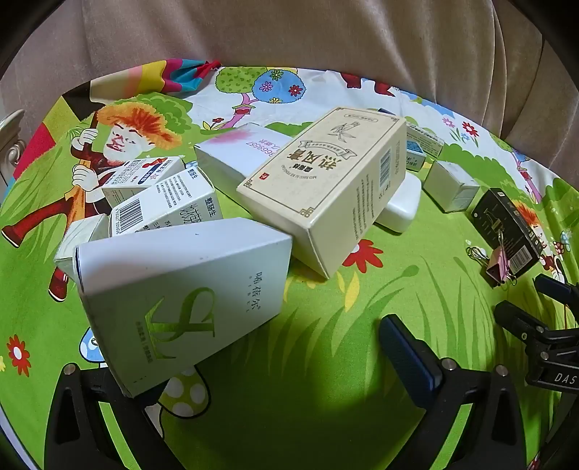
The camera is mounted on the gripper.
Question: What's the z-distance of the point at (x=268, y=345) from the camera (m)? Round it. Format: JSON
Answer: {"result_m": 0.11}

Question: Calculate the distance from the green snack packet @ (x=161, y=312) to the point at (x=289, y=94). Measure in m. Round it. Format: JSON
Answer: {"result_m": null}

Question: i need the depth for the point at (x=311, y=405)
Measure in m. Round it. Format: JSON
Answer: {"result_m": 0.09}

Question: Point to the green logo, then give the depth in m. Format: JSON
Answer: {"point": [188, 305], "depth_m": 0.06}

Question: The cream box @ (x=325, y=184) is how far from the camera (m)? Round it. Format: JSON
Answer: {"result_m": 0.09}

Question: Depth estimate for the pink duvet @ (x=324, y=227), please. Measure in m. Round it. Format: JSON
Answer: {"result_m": null}

